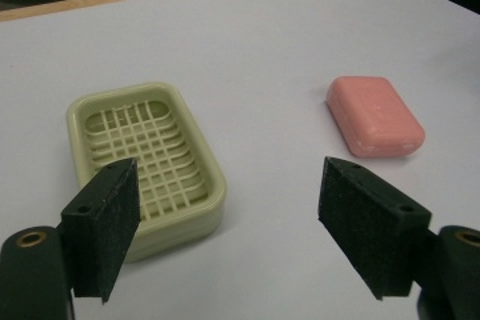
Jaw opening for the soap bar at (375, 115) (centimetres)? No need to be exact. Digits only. 6
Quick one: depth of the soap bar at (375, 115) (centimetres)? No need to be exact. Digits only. 23
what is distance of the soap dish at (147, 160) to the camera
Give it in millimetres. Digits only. 208
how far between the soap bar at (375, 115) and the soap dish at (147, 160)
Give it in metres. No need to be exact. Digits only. 0.18
